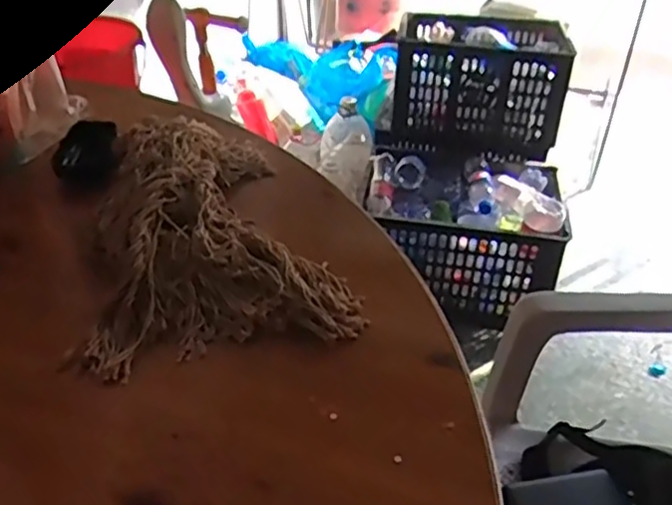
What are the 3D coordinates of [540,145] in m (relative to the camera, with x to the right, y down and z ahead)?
(0.533, -0.279, 1.773)

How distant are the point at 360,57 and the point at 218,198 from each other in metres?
1.650

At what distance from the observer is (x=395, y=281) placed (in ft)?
2.046

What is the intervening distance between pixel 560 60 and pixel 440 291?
61.0 cm

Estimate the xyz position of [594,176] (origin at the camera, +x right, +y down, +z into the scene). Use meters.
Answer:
(0.791, -0.233, 2.081)

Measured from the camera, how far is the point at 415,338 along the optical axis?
0.564 m

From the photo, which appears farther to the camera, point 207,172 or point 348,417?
point 207,172

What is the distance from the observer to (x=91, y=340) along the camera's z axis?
1.753 feet

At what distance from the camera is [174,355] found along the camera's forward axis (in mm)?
537

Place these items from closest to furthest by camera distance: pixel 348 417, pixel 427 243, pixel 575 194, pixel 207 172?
pixel 348 417, pixel 207 172, pixel 427 243, pixel 575 194

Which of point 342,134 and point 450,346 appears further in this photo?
point 342,134

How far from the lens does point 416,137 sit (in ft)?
5.850

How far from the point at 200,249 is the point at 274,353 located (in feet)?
0.399

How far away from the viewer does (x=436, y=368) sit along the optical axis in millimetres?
539

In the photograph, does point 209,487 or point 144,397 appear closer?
point 209,487

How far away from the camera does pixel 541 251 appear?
5.066ft

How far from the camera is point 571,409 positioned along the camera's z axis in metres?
1.516

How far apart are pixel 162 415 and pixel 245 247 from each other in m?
0.181

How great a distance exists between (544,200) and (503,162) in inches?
9.77

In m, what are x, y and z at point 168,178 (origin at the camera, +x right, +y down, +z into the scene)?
(-0.160, -0.071, 0.648)

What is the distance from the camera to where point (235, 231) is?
63.4cm

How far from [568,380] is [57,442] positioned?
1.297 metres

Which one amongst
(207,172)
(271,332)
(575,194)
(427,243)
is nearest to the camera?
(271,332)
